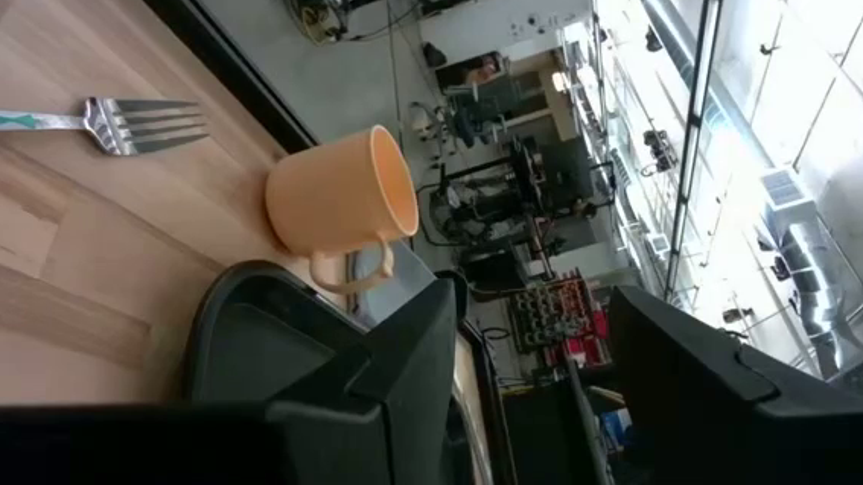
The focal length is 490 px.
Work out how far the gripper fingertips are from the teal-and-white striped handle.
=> 220 mm
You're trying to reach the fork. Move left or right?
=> left
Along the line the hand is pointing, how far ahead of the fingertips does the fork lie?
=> 147 mm
